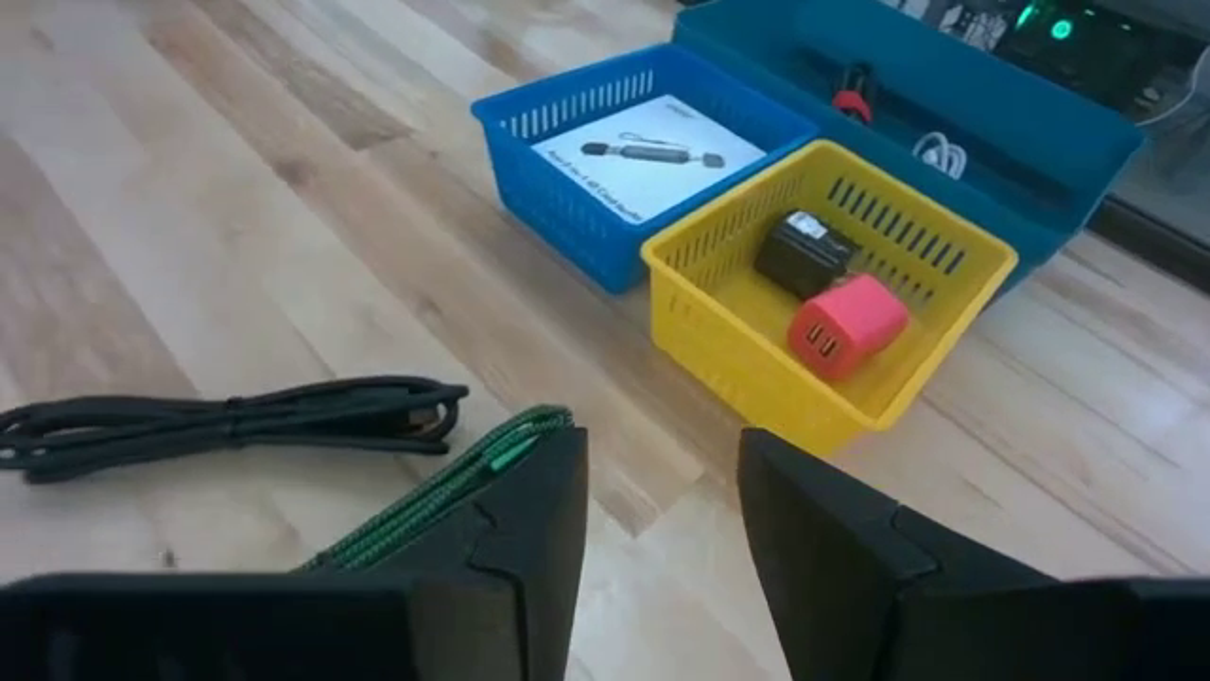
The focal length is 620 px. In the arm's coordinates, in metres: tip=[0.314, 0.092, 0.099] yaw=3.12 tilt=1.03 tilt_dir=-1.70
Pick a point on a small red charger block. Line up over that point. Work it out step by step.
Small red charger block: pixel (851, 320)
Spot straight below the gripper: (573, 627)
Error right in the picture ≈ 0.117 m
Error up in the picture ≈ 0.127 m
Picture right, in the arm's axes = (cos(yaw), sin(yaw)) = (cos(3.12), sin(3.12)) = (-1.000, 0.022)
Picture up, in the arm's axes = (-sin(yaw), cos(yaw)) = (-0.022, -1.000)
Move = error right × picture right + error up × picture up = 0.117 × (-1.000, 0.022) + 0.127 × (-0.022, -1.000) = (-0.120, -0.124) m
Target = tip + move = (0.314, 0.092) + (-0.120, -0.124) = (0.194, -0.032) m
Length of the move = √((-0.120)² + (-0.124)²) = 0.173 m
Lined up before the move (within 0.02 m)? 0.173 ≥ 0.02, so no
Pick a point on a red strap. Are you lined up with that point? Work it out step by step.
Red strap: pixel (855, 97)
Spot straight below the gripper: (573, 627)
Error right in the picture ≈ 0.185 m
Error up in the picture ≈ 0.354 m
Picture right, in the arm's axes = (cos(yaw), sin(yaw)) = (cos(3.12), sin(3.12)) = (-1.000, 0.022)
Picture up, in the arm's axes = (-sin(yaw), cos(yaw)) = (-0.022, -1.000)
Move = error right × picture right + error up × picture up = 0.185 × (-1.000, 0.022) + 0.354 × (-0.022, -1.000) = (-0.193, -0.350) m
Target = tip + move = (0.314, 0.092) + (-0.193, -0.350) = (0.121, -0.258) m
Length of the move = √((-0.193)² + (-0.350)²) = 0.400 m
Lined up (within 0.02 m)? 0.400 ≥ 0.02, so no
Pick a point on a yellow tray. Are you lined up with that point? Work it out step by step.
Yellow tray: pixel (942, 263)
Spot straight below the gripper: (573, 627)
Error right in the picture ≈ 0.175 m
Error up in the picture ≈ 0.169 m
Picture right, in the arm's axes = (cos(yaw), sin(yaw)) = (cos(3.12), sin(3.12)) = (-1.000, 0.022)
Picture up, in the arm's axes = (-sin(yaw), cos(yaw)) = (-0.022, -1.000)
Move = error right × picture right + error up × picture up = 0.175 × (-1.000, 0.022) + 0.169 × (-0.022, -1.000) = (-0.179, -0.165) m
Target = tip + move = (0.314, 0.092) + (-0.179, -0.165) = (0.135, -0.073) m
Length of the move = √((-0.179)² + (-0.165)²) = 0.243 m
Lined up (within 0.02 m)? 0.243 ≥ 0.02, so no
